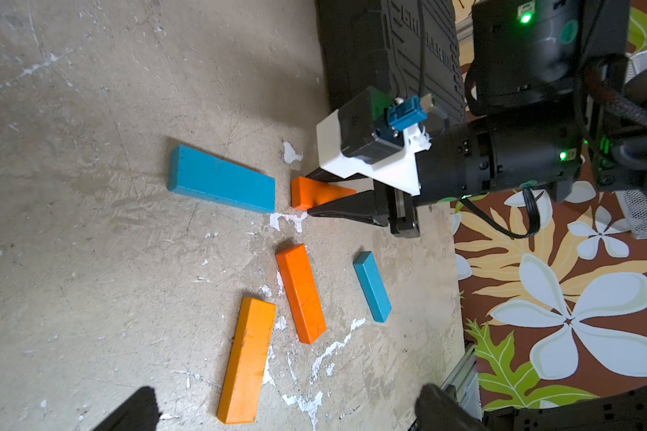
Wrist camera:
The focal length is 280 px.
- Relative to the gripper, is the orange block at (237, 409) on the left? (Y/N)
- Y
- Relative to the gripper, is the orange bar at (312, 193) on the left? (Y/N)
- N
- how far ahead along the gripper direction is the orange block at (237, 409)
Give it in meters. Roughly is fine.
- Estimated 0.07 meters.
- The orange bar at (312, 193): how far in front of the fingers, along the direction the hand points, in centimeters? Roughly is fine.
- Looks like 21 centimeters.
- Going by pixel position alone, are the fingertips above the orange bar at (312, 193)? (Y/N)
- N.
